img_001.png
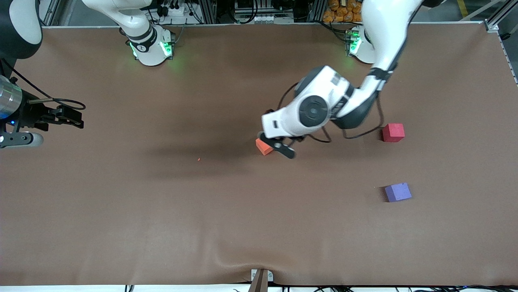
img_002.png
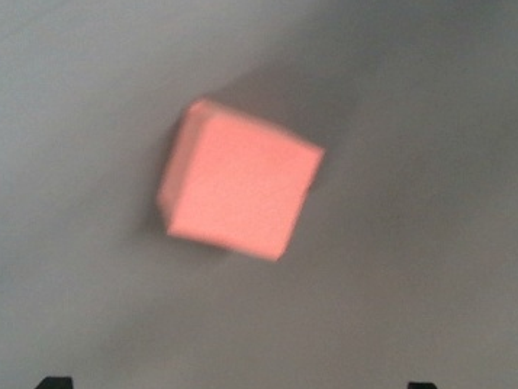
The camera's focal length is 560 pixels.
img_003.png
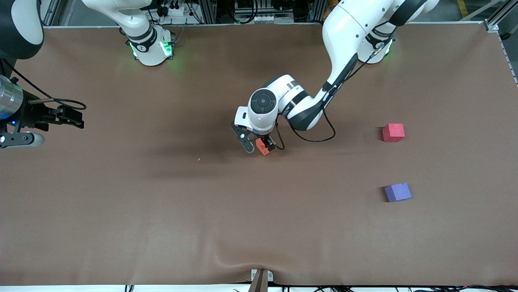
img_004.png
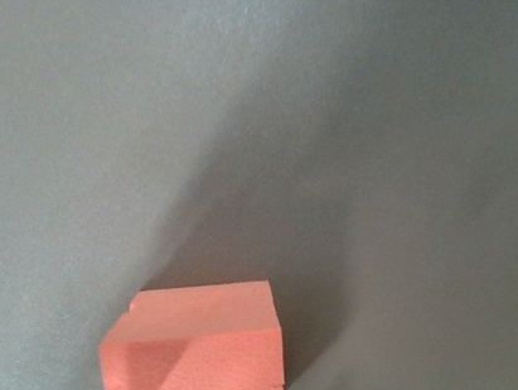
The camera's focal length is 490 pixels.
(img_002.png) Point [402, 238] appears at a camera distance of 37.5cm.
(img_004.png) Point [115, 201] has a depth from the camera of 21.0cm.
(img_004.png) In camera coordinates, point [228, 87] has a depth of 20.9cm.
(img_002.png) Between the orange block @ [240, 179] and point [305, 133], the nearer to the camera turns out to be the orange block @ [240, 179].
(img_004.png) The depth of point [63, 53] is 20.5cm.
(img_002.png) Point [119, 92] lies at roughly 30.3cm from the camera.
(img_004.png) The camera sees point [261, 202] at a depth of 21.3cm.
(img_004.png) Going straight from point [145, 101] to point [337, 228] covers 9.7cm.
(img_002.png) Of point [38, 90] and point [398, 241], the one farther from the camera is point [398, 241].
